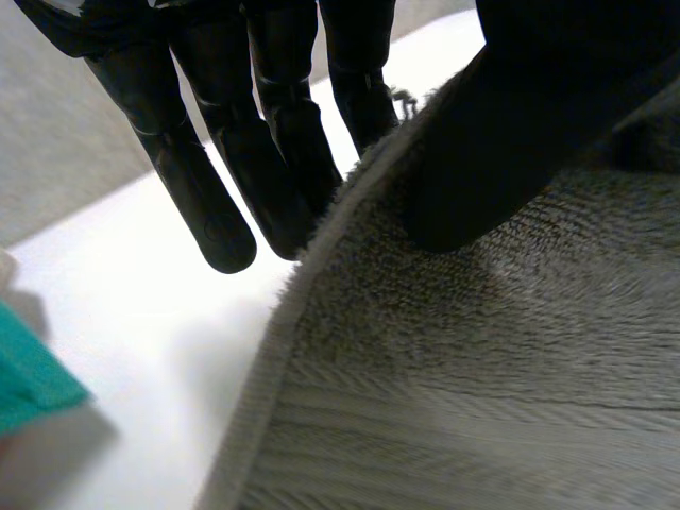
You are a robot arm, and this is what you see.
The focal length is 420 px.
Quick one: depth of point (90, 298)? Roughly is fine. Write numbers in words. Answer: twenty-eight centimetres
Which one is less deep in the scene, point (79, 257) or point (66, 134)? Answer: point (79, 257)
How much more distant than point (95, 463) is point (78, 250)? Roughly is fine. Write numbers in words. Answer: twenty-two centimetres
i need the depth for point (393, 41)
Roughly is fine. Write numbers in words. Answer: seventy-eight centimetres
